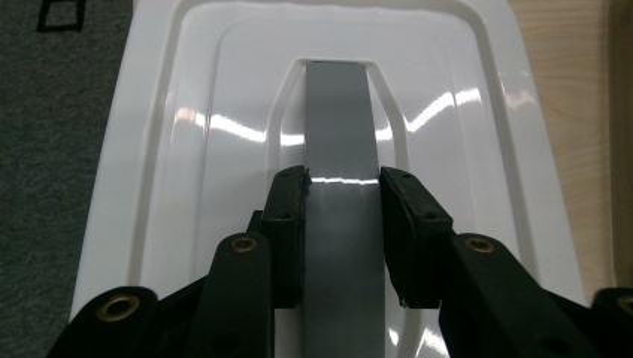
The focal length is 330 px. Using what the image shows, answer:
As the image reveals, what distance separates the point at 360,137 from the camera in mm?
112

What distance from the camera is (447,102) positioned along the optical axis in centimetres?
14.7

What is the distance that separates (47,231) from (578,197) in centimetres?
93.3

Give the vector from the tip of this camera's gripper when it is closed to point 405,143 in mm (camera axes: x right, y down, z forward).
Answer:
(28, -23, 25)

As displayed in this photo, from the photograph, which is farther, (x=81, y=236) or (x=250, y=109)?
(x=81, y=236)

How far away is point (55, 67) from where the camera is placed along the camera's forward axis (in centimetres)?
82.7

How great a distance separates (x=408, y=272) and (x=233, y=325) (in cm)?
4.5

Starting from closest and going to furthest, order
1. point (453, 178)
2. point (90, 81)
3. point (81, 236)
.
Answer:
1. point (453, 178)
2. point (81, 236)
3. point (90, 81)

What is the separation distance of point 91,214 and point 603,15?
25.8 cm

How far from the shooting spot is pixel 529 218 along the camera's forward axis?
0.437 feet

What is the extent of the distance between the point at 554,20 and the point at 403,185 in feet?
0.491

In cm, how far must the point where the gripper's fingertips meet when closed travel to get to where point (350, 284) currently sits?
3.2

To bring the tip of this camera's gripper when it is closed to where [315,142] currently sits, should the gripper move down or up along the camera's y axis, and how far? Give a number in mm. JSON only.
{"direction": "up", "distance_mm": 20}

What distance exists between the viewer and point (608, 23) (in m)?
0.168

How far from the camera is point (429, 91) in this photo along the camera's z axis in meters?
0.147

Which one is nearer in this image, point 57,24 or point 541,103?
point 541,103

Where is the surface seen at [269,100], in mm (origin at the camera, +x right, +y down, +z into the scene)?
(-20, -34, 140)

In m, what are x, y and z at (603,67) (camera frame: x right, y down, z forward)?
(0.142, -0.055, 0.159)

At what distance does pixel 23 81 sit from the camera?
813mm

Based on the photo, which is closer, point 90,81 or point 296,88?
point 296,88

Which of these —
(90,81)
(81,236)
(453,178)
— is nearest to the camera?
(453,178)

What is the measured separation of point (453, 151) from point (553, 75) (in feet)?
0.228

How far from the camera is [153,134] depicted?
13.1cm

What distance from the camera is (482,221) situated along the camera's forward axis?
0.132 m

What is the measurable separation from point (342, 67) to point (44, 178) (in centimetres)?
89.7

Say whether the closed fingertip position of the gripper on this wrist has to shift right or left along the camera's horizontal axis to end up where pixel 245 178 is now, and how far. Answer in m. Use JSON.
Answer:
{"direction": "left", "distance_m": 0.038}

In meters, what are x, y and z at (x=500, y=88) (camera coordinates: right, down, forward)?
(0.086, -0.042, 0.151)
